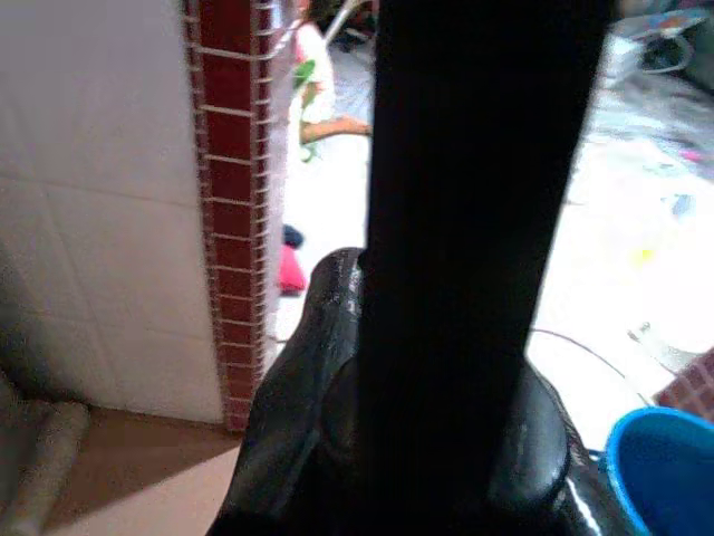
- Identify whichever of point x=92, y=310 and point x=594, y=337 lies farther from the camera.
- point x=594, y=337
- Depth reading at point x=127, y=27 (m)?
- 0.390 m
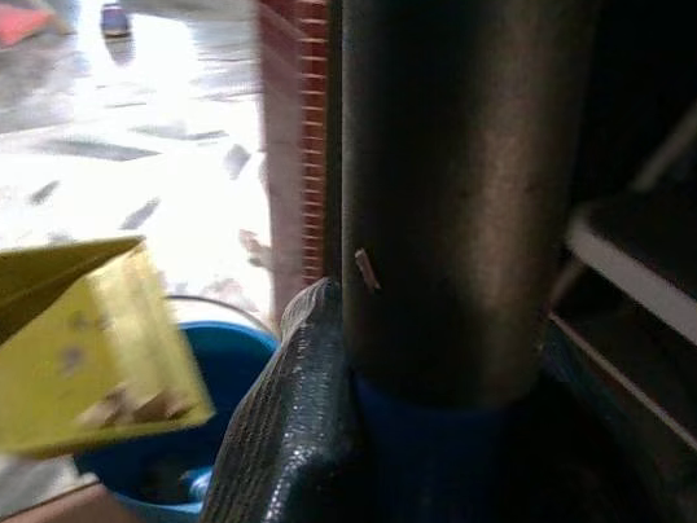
- Identify whichever of point x=217, y=253 and point x=108, y=329 lies farther from the camera.
- point x=217, y=253
- Depth reading at point x=298, y=368 (m)?
- 0.062 m
